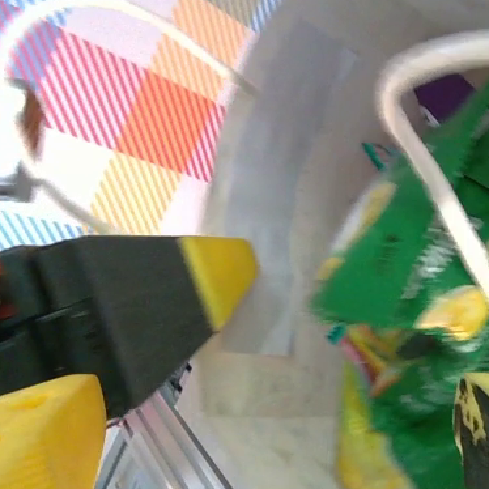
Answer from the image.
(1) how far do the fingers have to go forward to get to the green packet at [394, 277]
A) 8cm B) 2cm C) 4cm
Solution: C) 4cm
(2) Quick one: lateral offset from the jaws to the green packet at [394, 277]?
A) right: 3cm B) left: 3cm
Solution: A) right: 3cm
